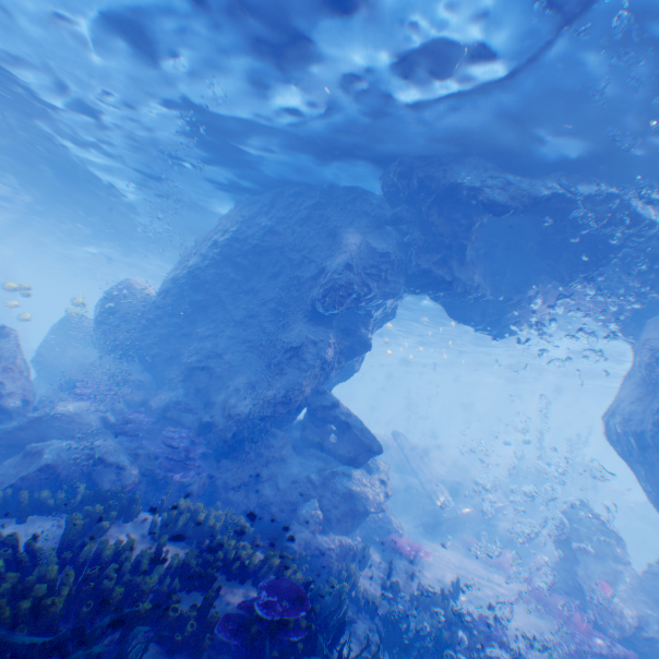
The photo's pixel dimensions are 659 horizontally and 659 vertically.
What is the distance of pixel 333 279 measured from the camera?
11.4 m

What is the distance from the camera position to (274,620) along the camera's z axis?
5.48m

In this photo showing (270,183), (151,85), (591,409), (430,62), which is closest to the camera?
(430,62)

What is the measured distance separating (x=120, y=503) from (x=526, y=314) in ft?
47.8

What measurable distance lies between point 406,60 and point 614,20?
3692 mm

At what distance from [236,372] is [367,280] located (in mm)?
5998

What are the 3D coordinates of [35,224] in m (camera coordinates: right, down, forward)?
(-22.10, -7.91, 26.80)

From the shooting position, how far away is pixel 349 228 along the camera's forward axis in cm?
1246

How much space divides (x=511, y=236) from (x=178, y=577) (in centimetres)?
1274

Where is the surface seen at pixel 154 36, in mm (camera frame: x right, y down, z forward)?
(-4214, -7062, 8577)

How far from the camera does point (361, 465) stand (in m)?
12.2

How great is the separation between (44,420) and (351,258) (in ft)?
34.5

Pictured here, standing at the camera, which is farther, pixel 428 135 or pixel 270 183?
pixel 270 183

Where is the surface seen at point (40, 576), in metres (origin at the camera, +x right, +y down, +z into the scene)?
(-3.84, 3.30, 4.70)

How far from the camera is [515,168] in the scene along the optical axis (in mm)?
9927

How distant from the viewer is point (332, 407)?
12.6 metres

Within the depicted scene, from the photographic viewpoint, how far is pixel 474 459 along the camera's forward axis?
3901 cm

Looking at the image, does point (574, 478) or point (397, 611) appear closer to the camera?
point (397, 611)

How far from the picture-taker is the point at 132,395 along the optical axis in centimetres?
1381

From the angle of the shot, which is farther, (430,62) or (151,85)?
(151,85)

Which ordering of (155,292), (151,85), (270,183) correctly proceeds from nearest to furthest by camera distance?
(151,85), (270,183), (155,292)

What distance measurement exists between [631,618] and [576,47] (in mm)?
14473

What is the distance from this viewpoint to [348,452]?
12306 millimetres
